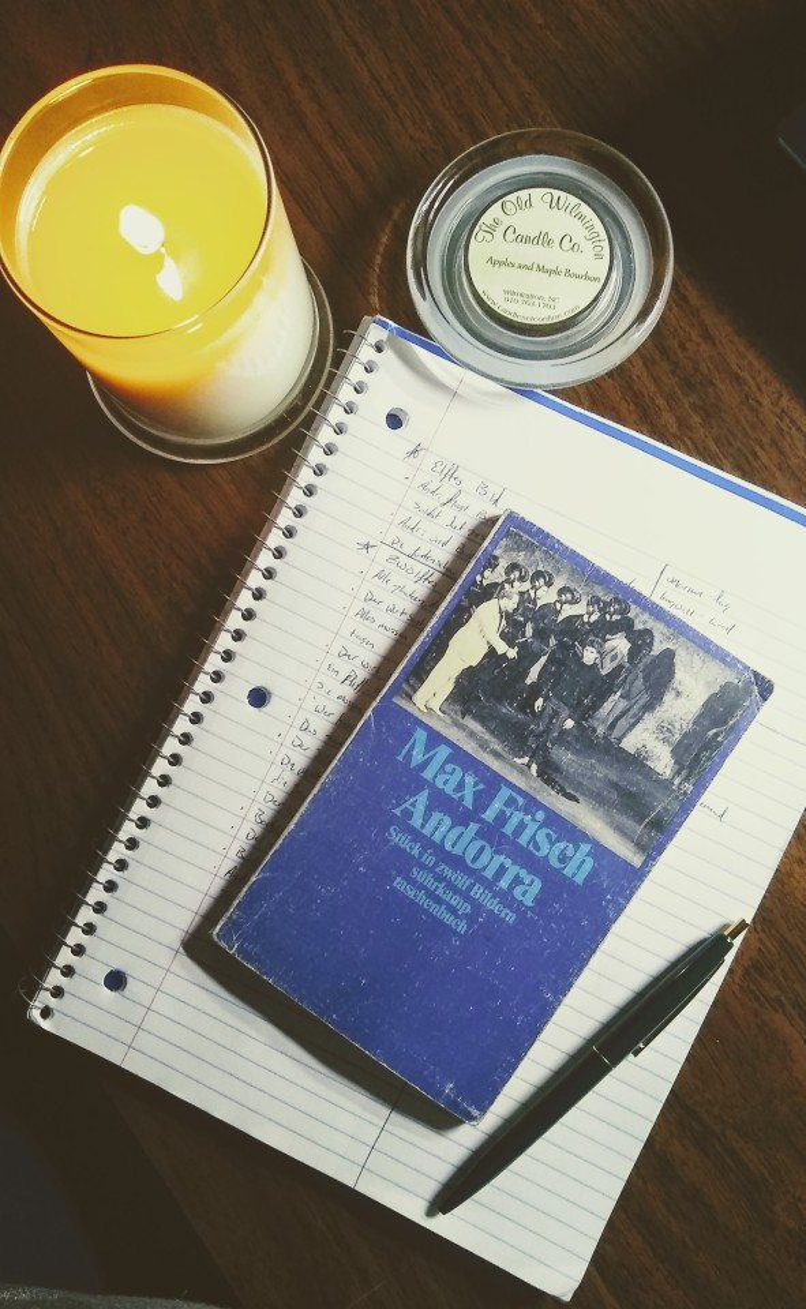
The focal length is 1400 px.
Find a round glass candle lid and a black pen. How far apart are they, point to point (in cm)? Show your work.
Round glass candle lid: pixel (540, 259), depth ≈ 47.7 cm
Black pen: pixel (593, 1064), depth ≈ 47.8 cm
Gap in the image plane ≈ 27.5 cm
Depth gap = 47.8 − 47.7 = 0.1 cm
Straight-line distance = √(gap in the image plane² + depth gap²) = √(27.5² + 0.1²) = 27.5 cm
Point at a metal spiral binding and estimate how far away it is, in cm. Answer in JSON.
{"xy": [195, 693], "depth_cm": 49.7}
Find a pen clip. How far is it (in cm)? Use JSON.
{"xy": [675, 1012], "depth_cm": 47.5}
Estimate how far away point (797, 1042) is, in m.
0.487
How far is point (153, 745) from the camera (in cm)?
50.3
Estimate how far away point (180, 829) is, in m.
0.497
